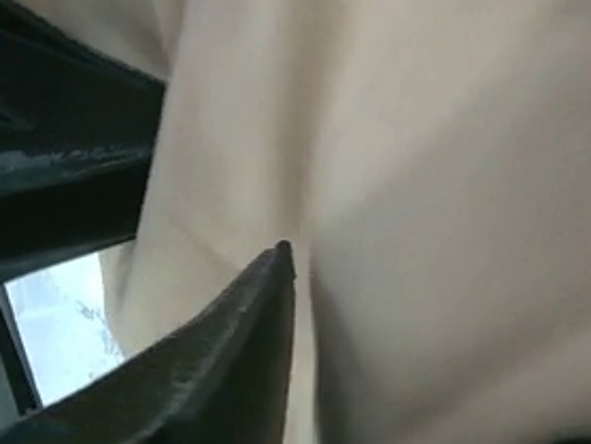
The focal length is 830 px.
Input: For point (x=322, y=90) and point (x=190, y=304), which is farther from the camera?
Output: point (x=190, y=304)
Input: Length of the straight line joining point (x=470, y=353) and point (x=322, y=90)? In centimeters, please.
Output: 6 centimeters
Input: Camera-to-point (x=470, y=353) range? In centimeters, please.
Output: 12 centimeters
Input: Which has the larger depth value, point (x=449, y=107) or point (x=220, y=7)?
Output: point (x=220, y=7)
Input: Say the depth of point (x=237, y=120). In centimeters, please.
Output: 17 centimeters
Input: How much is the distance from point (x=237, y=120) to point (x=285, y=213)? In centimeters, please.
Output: 2 centimeters
